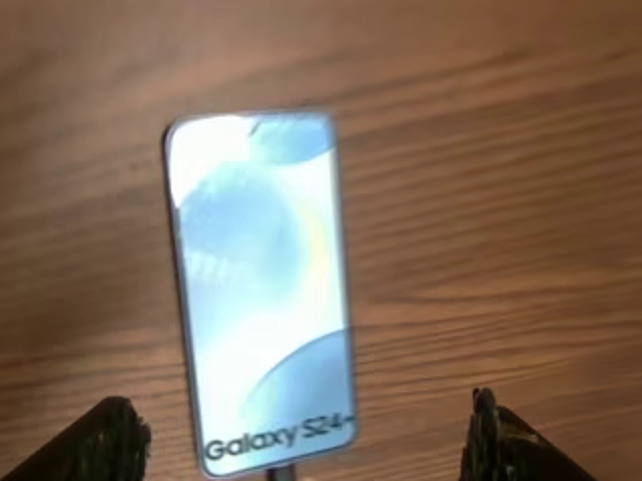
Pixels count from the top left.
camera to the surface at [19, 220] distance pls
(Unit: mm) Digits only. -> 259
Camera-to-surface at [113, 196] range in mm? Digits only. -> 272
Which object, the surface at [133, 141] or the surface at [407, 347], has more distance to the camera? -> surface at [407, 347]
Which has the lower depth value, the surface at [564, 417] or the surface at [373, 135]? -> surface at [373, 135]
Work out how far the surface at [75, 85] is from the camera's viewpoint. (Unit: mm) Digits only. -> 261
How far would I have to move to get from the surface at [564, 417] to the surface at [407, 347] in a straight line in mm? Digits only. -> 112
Distance, the surface at [75, 85] to the surface at [373, 135] in mm? Digits only. -> 135
